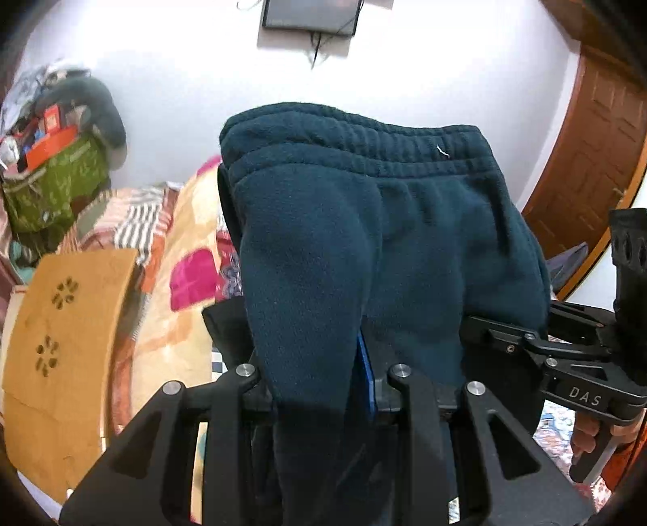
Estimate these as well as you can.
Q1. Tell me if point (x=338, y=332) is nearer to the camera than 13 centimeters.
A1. Yes

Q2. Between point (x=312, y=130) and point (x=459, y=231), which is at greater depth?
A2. Point (x=459, y=231)

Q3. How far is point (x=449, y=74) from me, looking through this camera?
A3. ~95.4 centimeters

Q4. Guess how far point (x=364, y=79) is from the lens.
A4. ~96.4 centimeters

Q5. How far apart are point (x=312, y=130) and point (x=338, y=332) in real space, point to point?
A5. ~8.5 centimeters

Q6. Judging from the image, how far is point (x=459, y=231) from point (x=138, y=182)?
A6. ~151.4 centimeters

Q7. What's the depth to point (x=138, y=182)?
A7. ~105.6 centimeters

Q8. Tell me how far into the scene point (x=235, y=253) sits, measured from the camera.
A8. ~35.7 centimeters

